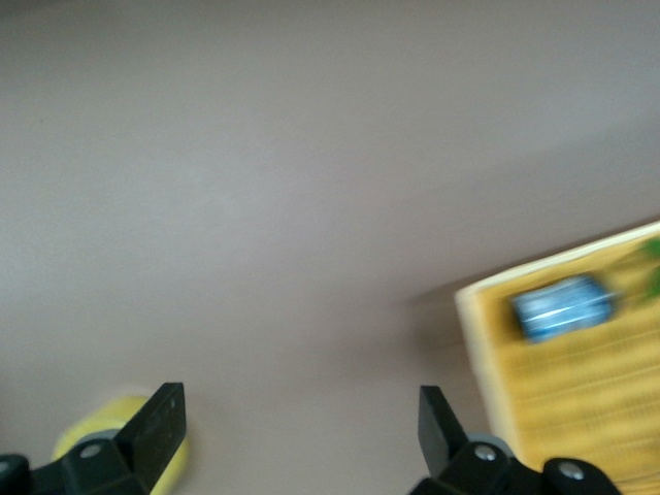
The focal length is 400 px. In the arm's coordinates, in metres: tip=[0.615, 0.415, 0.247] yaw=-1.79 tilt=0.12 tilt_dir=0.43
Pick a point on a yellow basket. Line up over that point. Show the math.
Yellow basket: at (575, 394)
Spot straight below the gripper: (337, 301)
Error right in the picture ≈ 0.239 m
Error up in the picture ≈ -0.095 m
Picture right, in the arm's axes = (cos(yaw), sin(yaw)) = (cos(-1.79), sin(-1.79)) = (-0.217, -0.976)
Picture up, in the arm's axes = (-sin(yaw), cos(yaw)) = (0.976, -0.217)
Move = error right × picture right + error up × picture up = 0.239 × (-0.217, -0.976) + (-0.095) × (0.976, -0.217) = (-0.145, -0.213) m
Target = tip + move = (0.615, 0.415) + (-0.145, -0.213) = (0.470, 0.202) m
Distance to move = √((-0.145)² + (-0.213)²) = 0.258 m
Already lined up (within 0.02 m)? 0.258 ≥ 0.02, so no
